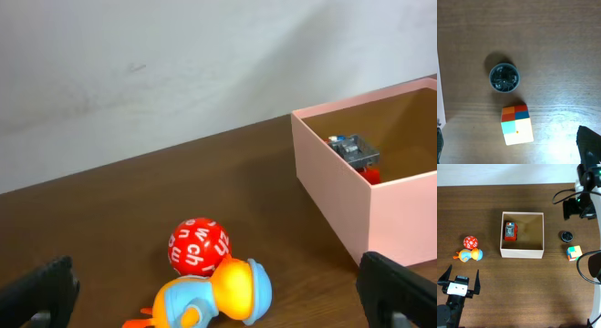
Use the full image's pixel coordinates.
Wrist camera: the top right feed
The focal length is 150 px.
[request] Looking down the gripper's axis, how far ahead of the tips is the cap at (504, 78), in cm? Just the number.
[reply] 15.9
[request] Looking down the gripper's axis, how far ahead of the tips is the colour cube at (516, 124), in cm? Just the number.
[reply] 12.8
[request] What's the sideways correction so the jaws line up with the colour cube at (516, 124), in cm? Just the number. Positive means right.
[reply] +1.8
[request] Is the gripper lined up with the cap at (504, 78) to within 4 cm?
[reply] yes
